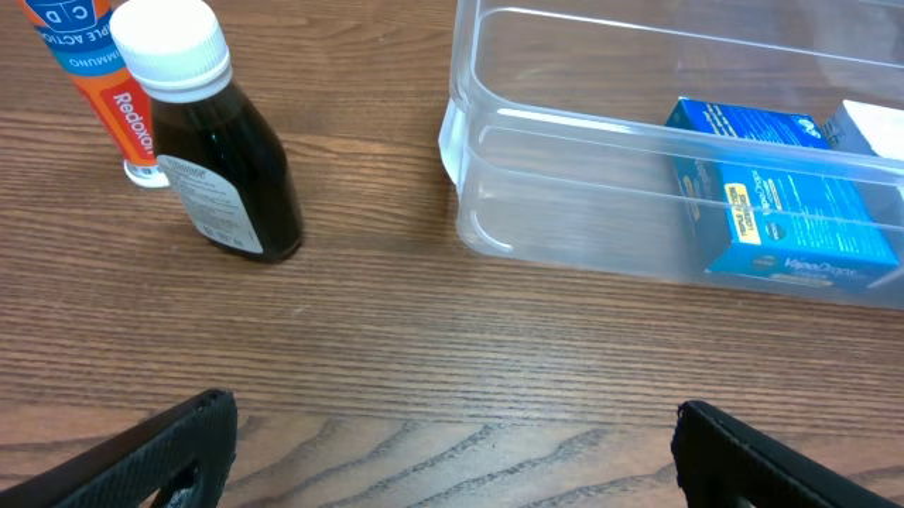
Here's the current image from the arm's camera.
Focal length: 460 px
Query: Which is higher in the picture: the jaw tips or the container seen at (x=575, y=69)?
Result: The container seen at (x=575, y=69).
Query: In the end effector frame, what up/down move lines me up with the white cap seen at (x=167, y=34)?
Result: 0.072 m up.
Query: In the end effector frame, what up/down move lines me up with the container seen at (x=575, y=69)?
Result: 0.047 m up.
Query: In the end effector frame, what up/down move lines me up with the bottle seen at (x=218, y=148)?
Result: 0.035 m up.
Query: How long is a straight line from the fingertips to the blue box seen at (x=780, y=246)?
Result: Approximately 0.179 m.
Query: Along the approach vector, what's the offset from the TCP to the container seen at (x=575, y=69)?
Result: Approximately 0.290 m.
